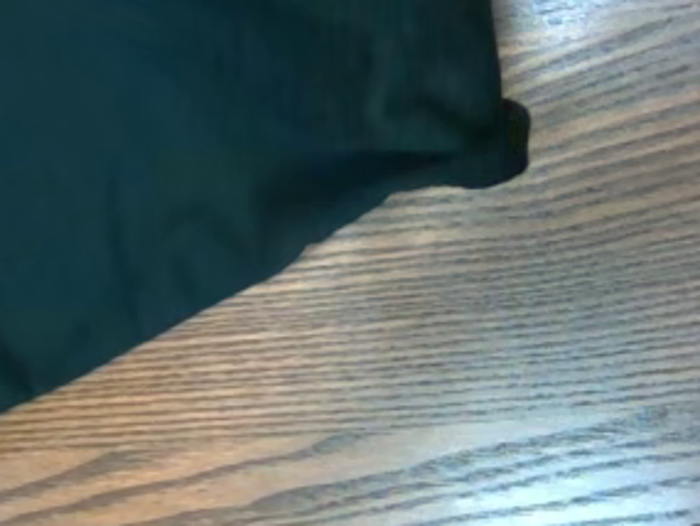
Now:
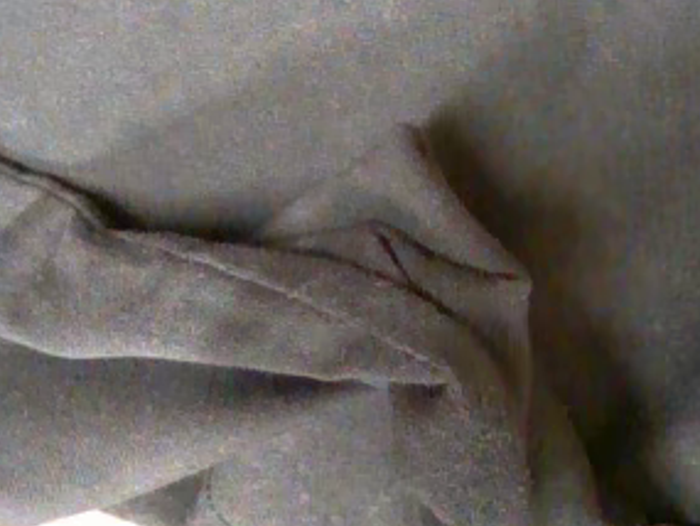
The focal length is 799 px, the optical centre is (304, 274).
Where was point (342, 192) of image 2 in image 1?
out of view
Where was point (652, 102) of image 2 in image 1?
out of view
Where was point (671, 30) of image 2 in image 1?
out of view
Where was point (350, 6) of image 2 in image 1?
out of view
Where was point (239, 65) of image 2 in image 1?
out of view
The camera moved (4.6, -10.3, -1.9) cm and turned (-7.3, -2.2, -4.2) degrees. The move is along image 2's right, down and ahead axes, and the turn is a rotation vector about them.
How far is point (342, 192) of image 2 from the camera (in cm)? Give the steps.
Match in image 1: out of view, so can't triangulate
Depth ≈ 16.5 cm
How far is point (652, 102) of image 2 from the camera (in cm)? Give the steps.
Match in image 1: out of view, so can't triangulate
Depth ≈ 14.6 cm
